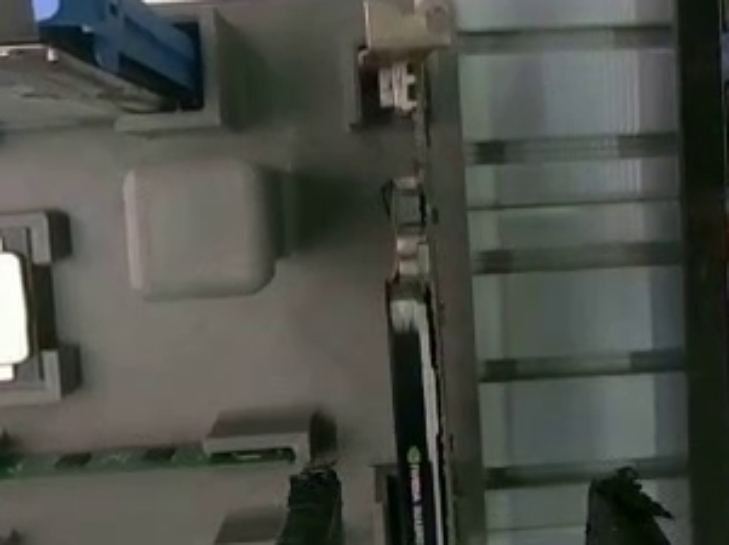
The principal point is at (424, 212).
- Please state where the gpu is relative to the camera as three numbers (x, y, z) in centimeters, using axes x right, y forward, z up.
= (-0.4, 26.5, -3.7)
